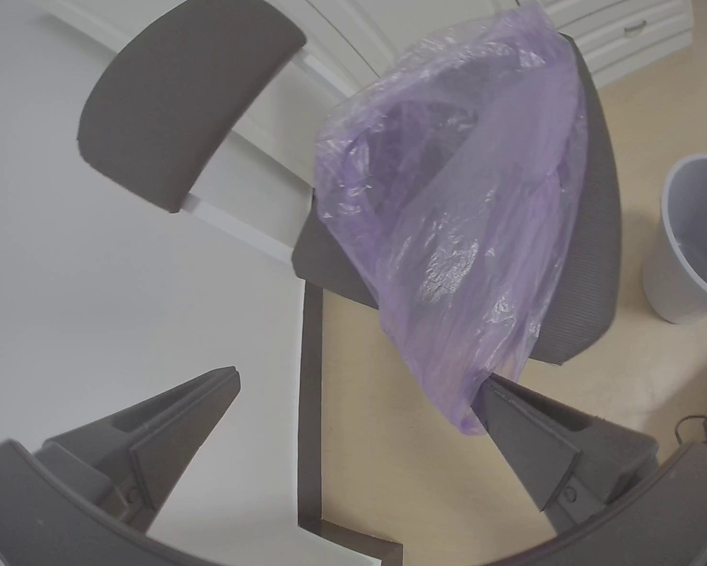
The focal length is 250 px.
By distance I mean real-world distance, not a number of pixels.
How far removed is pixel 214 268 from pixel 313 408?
535 millimetres

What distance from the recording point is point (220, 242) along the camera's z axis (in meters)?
0.701

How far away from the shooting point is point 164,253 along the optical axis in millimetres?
562

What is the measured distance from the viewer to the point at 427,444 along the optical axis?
53.9cm

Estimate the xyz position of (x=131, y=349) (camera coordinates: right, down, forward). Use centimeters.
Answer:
(-50.5, 16.8, 44.6)

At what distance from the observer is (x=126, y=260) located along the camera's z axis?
47.7 cm

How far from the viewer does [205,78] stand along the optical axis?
0.762ft

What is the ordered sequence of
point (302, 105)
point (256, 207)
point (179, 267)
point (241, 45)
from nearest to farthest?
1. point (241, 45)
2. point (302, 105)
3. point (179, 267)
4. point (256, 207)

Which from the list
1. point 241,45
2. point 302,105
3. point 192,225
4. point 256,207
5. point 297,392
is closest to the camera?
point 241,45

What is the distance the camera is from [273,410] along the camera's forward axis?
26.38 inches

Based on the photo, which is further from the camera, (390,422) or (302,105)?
(390,422)

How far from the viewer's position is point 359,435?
66.6cm

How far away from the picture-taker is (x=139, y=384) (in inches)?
17.24

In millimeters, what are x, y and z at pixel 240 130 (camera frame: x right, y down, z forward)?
(-327, -432, 590)

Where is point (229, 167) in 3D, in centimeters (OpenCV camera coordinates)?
(-45.7, -41.4, 78.3)

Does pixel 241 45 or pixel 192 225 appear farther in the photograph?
pixel 192 225

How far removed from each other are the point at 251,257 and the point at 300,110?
474 millimetres

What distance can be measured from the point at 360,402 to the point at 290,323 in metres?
0.339

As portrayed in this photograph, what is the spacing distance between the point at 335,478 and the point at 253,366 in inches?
16.71

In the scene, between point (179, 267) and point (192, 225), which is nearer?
point (179, 267)

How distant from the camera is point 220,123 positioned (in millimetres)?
267

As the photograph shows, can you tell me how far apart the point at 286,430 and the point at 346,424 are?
17.7cm

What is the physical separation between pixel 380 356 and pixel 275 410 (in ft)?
1.137
